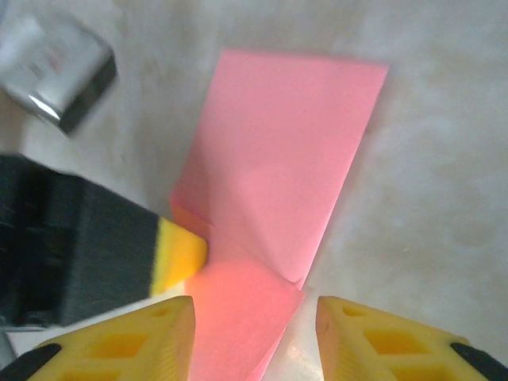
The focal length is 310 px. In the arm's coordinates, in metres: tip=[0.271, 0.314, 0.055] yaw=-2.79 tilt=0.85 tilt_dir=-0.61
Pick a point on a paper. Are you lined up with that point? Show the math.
Paper: pixel (284, 119)
Spot straight below the gripper: (319, 295)
Error right in the picture ~ -0.014 m
Error up in the picture ~ 0.085 m
Picture right, in the arm's axes = (cos(yaw), sin(yaw)) = (cos(-2.79), sin(-2.79)) = (-0.939, -0.344)
Picture up, in the arm's axes = (-sin(yaw), cos(yaw)) = (0.344, -0.939)
Move = error right * picture right + error up * picture up = -0.014 * (-0.939, -0.344) + 0.085 * (0.344, -0.939) = (0.042, -0.075) m
Goal = tip + move = (0.271, 0.314) + (0.042, -0.075) = (0.313, 0.239) m
Distance to move = sqrt(0.042**2 + (-0.075)**2) = 0.086 m
Lined up (within 0.02 m)? 0.086 >= 0.02, so no
